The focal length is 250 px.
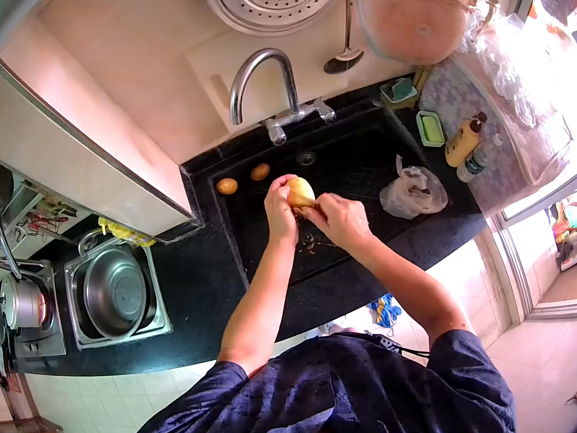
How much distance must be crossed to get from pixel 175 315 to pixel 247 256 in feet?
0.965

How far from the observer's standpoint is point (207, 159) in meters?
0.740

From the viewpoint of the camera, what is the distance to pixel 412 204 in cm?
63.8

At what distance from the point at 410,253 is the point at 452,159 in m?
0.335

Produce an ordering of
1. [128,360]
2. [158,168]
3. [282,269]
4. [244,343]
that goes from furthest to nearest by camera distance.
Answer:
[128,360]
[158,168]
[282,269]
[244,343]

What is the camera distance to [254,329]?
39.0 centimetres

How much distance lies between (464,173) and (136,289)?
1209 millimetres

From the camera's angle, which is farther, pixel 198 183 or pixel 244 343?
pixel 198 183

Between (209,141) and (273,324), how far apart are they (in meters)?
0.524

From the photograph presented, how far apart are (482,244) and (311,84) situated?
55.46 inches

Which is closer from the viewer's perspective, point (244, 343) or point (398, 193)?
point (244, 343)

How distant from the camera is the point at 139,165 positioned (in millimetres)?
443

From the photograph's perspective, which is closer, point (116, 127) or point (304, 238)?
point (116, 127)

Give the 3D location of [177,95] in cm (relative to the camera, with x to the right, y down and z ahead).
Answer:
(-24.5, -27.3, 47.3)

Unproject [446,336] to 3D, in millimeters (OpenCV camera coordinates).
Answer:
(239, 178, 284)

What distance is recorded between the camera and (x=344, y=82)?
611 millimetres

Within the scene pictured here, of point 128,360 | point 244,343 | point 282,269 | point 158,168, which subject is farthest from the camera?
point 128,360

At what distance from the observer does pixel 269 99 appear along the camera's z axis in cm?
56.0

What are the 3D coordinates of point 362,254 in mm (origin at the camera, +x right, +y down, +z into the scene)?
(132, 68, 425)

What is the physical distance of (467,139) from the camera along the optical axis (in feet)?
1.874

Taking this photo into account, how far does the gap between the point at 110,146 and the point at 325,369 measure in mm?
513

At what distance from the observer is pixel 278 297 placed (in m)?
0.431

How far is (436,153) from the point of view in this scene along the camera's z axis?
0.724 meters
